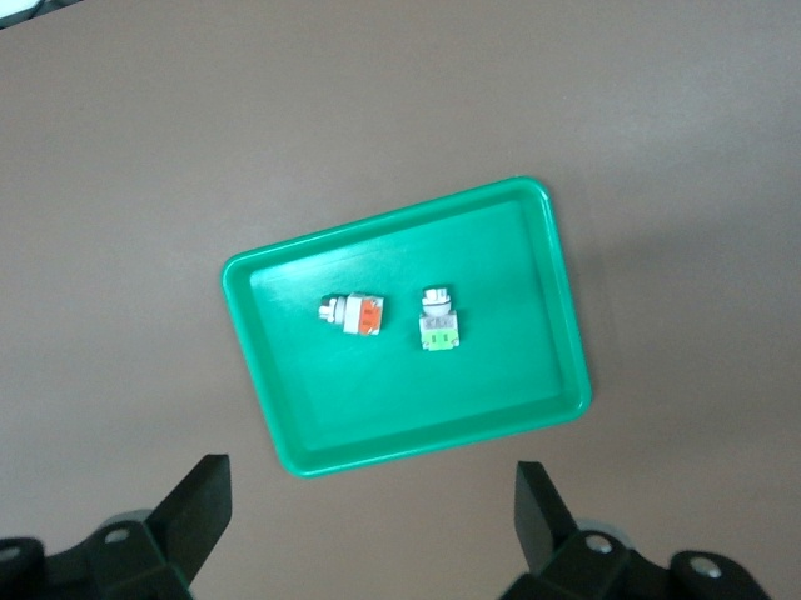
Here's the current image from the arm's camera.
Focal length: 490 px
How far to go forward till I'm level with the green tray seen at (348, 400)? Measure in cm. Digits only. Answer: 36.4
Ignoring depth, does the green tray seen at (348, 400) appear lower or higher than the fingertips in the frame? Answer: higher
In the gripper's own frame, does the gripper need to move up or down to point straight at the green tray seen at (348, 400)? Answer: down
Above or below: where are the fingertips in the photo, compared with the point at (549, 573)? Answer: above
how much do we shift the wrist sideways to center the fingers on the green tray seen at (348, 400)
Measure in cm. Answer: left: 5.2
